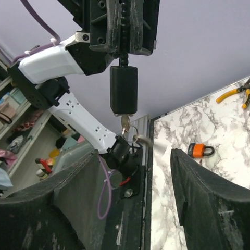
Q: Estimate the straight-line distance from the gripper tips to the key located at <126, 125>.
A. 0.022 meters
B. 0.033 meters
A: A
